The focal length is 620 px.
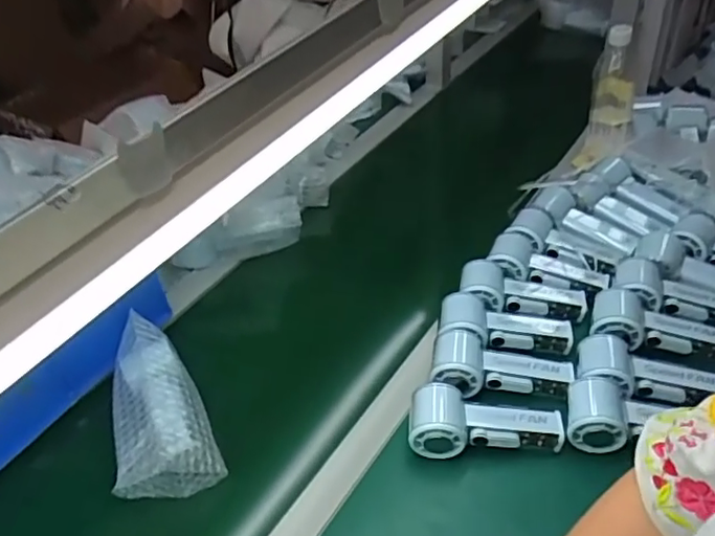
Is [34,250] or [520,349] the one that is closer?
[34,250]

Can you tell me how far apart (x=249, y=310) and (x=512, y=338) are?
450 mm

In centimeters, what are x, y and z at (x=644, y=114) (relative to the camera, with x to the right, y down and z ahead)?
(47.2, -25.2, 101.2)

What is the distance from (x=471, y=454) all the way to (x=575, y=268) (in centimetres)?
29.8

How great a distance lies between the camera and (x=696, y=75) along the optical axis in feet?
3.83

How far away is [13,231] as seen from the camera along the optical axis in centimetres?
24.9

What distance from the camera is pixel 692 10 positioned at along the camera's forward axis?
123.1 cm

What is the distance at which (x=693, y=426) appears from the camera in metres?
0.37

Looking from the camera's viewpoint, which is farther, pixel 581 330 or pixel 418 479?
pixel 581 330

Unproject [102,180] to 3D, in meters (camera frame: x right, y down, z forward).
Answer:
(-0.114, -0.039, 0.276)

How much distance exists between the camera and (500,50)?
1.38m

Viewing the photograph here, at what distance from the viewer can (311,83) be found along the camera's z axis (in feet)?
1.21

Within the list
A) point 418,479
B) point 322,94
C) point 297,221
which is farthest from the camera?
point 297,221

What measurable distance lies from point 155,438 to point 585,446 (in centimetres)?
43.3

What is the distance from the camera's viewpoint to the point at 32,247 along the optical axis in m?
0.26

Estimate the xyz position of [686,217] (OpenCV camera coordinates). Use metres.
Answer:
(0.448, -0.069, 0.835)

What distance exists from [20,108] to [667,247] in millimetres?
2468

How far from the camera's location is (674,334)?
70.1 centimetres

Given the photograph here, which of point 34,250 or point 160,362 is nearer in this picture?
point 34,250

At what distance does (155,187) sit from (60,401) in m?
0.50

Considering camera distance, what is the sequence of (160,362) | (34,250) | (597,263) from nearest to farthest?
1. (34,250)
2. (160,362)
3. (597,263)

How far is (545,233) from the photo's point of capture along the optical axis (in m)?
0.83

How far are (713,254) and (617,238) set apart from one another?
0.12 m
